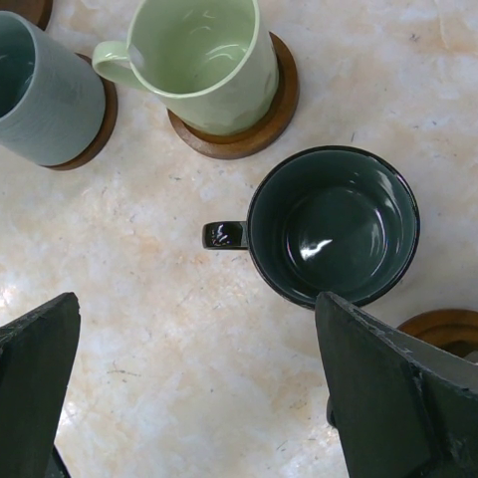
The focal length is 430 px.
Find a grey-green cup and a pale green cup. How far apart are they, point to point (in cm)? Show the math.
Grey-green cup: pixel (42, 126), depth ≈ 32.8 cm
Pale green cup: pixel (197, 54), depth ≈ 34.1 cm
Difference in the image plane ≈ 13.3 cm
Depth difference = 34.1 − 32.8 = 1.3 cm
Total distance = √(difference in the image plane² + depth difference²) = √(13.3² + 1.3²) = 13.4 cm
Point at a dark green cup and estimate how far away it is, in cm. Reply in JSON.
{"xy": [327, 233], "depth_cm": 31.1}
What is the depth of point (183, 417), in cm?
34.9
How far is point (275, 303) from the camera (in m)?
0.333
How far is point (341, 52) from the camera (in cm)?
33.1
